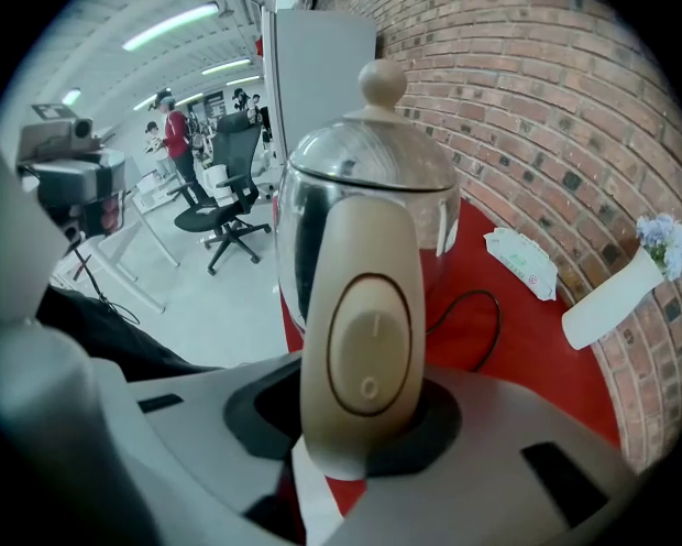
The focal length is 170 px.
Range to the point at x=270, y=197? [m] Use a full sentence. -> Along the camera's viewing axis, the point at x=270, y=197 is 1.956 m out.
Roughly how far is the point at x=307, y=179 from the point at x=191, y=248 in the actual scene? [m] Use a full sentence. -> Measured point to point, the point at x=307, y=179 and the point at x=191, y=248 are 2.020 m apart.
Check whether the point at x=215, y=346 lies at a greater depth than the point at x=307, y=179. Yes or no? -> Yes.
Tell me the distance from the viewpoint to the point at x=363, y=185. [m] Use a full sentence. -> The z-distance from the camera to the point at x=363, y=185 is 0.067 m.
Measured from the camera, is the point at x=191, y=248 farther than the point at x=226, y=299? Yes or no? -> Yes.
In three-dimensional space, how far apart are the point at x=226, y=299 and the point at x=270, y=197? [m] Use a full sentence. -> As the crow flies, the point at x=226, y=299 to the point at x=270, y=197 is 1.500 m.
